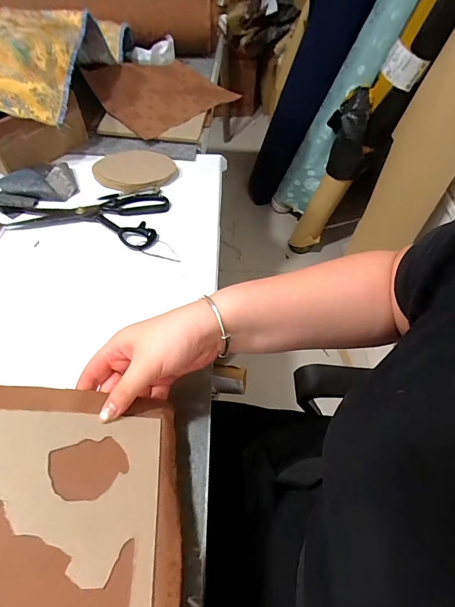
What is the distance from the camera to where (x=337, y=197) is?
50.52 inches

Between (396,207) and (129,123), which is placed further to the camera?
(396,207)

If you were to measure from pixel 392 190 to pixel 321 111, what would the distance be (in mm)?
402

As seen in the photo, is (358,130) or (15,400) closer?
(15,400)

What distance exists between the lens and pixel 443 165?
1.227 meters

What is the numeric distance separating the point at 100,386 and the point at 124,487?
9.5cm

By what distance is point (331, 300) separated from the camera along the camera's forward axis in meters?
0.360

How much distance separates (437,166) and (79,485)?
139.3 centimetres

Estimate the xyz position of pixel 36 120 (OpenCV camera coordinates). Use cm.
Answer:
(-30.8, -29.4, 57.9)

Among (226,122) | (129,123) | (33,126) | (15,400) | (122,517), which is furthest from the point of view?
(226,122)

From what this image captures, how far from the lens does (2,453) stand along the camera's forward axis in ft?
0.933

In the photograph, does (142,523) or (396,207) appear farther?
(396,207)

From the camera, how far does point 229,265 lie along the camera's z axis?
4.884 ft

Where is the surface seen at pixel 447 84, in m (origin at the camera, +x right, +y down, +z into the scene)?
(0.572, -0.570, 0.936)

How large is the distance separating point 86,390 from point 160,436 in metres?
0.081

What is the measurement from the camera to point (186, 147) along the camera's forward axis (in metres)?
0.674

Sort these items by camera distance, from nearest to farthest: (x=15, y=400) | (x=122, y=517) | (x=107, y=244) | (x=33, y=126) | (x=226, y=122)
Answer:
(x=122, y=517) → (x=15, y=400) → (x=107, y=244) → (x=33, y=126) → (x=226, y=122)

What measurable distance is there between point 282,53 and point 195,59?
1.079m

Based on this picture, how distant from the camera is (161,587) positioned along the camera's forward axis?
0.869 feet

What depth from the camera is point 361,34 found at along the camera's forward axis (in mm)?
994

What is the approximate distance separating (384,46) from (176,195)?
837mm

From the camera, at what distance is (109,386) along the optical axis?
34.7cm

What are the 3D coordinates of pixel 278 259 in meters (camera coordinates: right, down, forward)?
(0.217, -0.187, 1.515)
